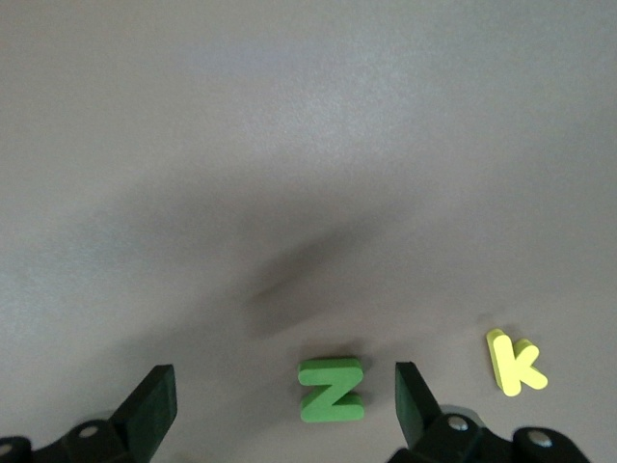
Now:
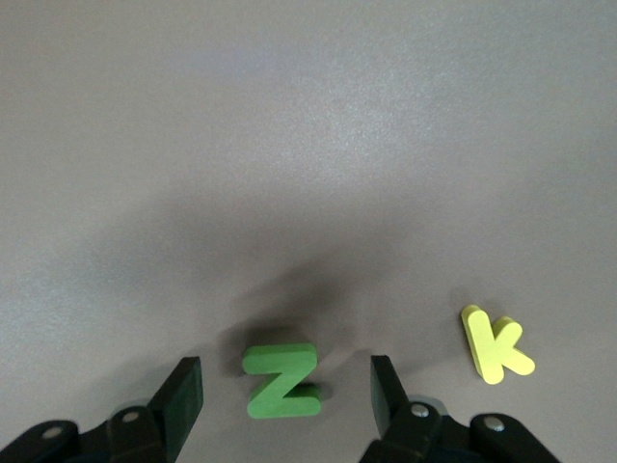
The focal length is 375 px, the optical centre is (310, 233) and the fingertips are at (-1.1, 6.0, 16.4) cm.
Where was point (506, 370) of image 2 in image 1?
[523, 385]
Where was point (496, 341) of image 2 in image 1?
[516, 361]
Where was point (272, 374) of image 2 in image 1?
[323, 386]
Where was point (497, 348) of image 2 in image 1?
[517, 366]
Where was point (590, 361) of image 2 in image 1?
[594, 377]
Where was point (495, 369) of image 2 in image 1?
[513, 384]
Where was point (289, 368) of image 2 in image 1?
[338, 381]
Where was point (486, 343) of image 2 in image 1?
[507, 362]
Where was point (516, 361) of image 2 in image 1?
[532, 377]
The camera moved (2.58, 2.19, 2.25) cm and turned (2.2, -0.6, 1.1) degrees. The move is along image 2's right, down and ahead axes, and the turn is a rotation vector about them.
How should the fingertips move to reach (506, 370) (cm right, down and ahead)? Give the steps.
Same point in image 1: (523, 385)
Lens distortion: small
With the camera's turn undone = (523, 385) rotated by (-2.2, 0.6, -1.1) degrees = (535, 399)
Disparity in x = 535 - 506 = 29 px
Pixels from centre = 535 - 310 = 225 px
Depth = (focal length * move right - pixels from centre * move ahead) / disparity = (375 * 2.58 - 225 * 2.25) / 29 = (967.5 - 506.25) / 29 = 461.25 / 29 = 15.9 cm
Right of the camera = (x - centre x) * depth / focal length = (506 - 310) * 15.9 / 375 = 8.3 cm
Down from the camera = (y - centre y) * depth / focal length = (370 - 233) * 15.9 / 375 = 5.8 cm
Offset = (right, down, depth) - fingertips = (8.3, 5.8, 15.9) - (-1.1, 6.0, 16.4) = (9.4, -0.2, -0.5) cm
Between the fingers? no
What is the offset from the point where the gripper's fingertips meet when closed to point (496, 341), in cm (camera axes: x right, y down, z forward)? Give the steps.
Same point in image 1: (516, 361)
Lens distortion: small
With the camera's turn undone = (516, 361) rotated by (-2.2, 0.6, -1.1) degrees = (527, 374)
Disparity in y = 374 - 341 = 33 px
Pixels from centre = 374 - 233 = 141 px
Depth = (focal length * move down - pixels from centre * move ahead) / disparity = (375 * 2.19 - 141 * 2.25) / 33 = (821.25 - 317.25) / 33 = 504 / 33 = 15.3 cm
Right of the camera = (x - centre x) * depth / focal length = (496 - 310) * 15.3 / 375 = 7.6 cm
Down from the camera = (y - centre y) * depth / focal length = (341 - 233) * 15.3 / 375 = 4.4 cm
Offset = (right, down, depth) - fingertips = (7.6, 4.4, 15.3) - (-1.1, 6.0, 16.4) = (8.7, -1.6, -1.1) cm
Between the fingers? no
